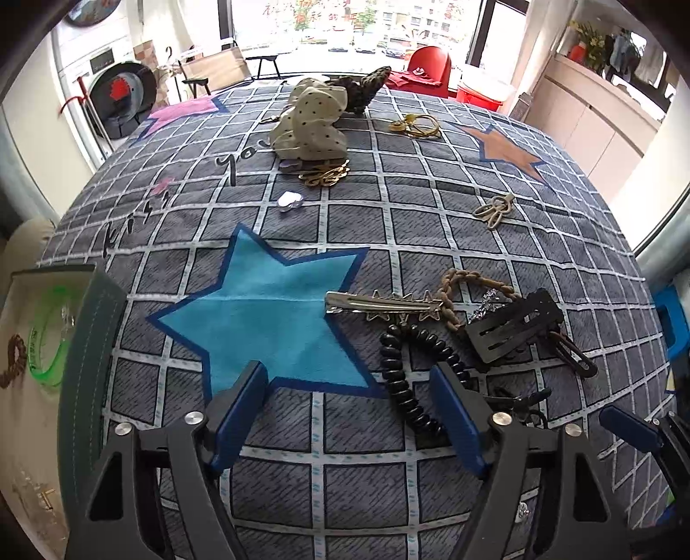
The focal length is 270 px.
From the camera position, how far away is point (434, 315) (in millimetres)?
138

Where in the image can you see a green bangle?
[45, 345]

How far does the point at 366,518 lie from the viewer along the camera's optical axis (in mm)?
89

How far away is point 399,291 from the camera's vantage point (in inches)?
5.85

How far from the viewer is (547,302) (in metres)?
0.134

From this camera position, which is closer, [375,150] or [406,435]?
[406,435]

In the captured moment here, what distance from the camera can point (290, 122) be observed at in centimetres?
18.8

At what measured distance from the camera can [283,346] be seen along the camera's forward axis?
0.420 feet

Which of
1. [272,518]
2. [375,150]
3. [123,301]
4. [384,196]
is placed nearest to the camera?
[272,518]

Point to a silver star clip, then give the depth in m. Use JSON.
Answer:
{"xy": [384, 304], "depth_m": 0.136}

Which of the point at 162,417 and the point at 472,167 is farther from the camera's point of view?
the point at 472,167

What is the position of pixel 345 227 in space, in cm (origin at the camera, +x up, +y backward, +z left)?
(4.4, -16.9, 0.2)

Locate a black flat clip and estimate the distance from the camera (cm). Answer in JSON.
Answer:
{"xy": [515, 330], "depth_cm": 12.6}

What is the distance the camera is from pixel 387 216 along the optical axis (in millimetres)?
176

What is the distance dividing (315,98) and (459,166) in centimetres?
14.6

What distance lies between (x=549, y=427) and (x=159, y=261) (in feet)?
0.889

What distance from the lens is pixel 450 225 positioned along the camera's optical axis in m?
0.178

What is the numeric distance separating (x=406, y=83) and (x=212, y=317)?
1.512 m

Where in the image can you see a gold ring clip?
(416,125)

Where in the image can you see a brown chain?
[468,284]

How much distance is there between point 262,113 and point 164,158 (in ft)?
0.431

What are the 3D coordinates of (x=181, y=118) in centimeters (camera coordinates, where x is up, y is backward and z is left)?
(26.6, -27.6, 25.0)

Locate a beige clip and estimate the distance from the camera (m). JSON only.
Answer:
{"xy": [494, 211], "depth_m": 0.189}
